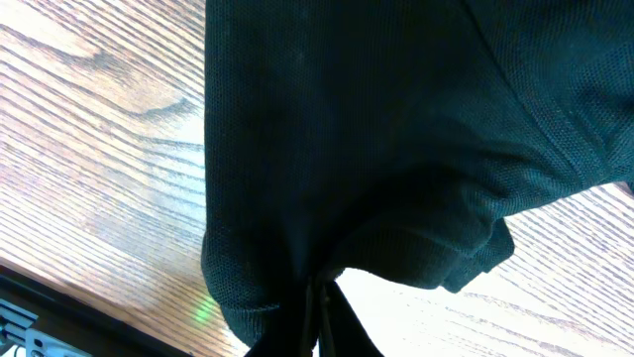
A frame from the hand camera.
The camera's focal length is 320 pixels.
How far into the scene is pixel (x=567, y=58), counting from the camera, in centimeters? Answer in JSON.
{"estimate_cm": 9.7}
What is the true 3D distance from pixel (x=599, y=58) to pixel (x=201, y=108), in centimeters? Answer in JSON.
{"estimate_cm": 14.2}
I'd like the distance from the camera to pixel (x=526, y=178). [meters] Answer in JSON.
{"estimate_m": 0.117}
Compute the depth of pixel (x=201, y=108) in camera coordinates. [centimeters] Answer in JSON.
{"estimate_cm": 13.9}
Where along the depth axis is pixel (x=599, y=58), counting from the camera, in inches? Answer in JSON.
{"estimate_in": 3.8}
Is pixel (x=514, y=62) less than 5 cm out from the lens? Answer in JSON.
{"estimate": false}
